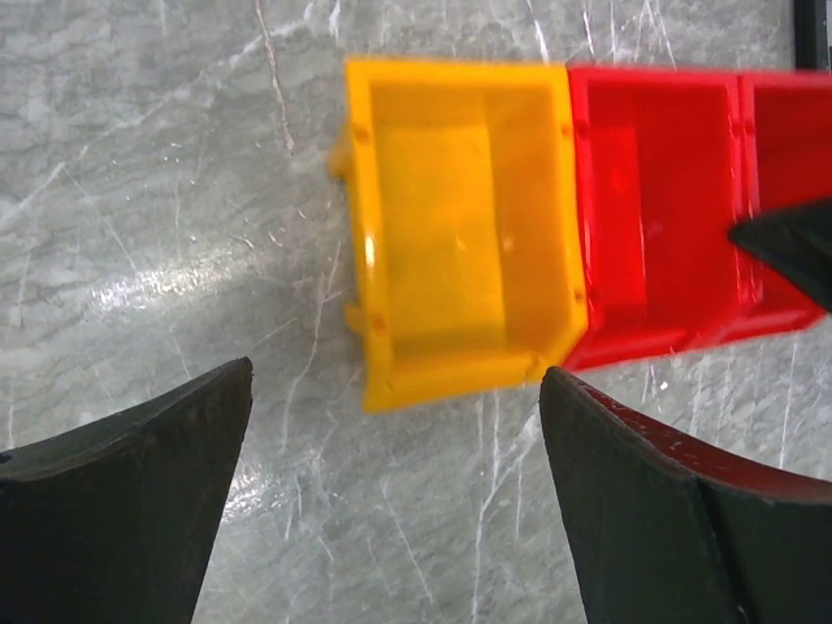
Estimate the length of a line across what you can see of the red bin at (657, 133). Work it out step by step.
True span ≈ 16.5 cm
Edge pixels: (661, 354), (666, 71)
Span in pixels = sqrt((666 - 661)^2 + (354 - 71)^2) = 283 px
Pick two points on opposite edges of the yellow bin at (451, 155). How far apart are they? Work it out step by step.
True span ≈ 16.7 cm
Edge pixels: (444, 63), (470, 391)
Span in pixels = sqrt((470 - 444)^2 + (391 - 63)^2) = 329 px
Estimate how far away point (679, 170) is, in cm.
33.0
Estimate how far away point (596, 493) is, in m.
0.102
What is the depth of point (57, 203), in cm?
26.7
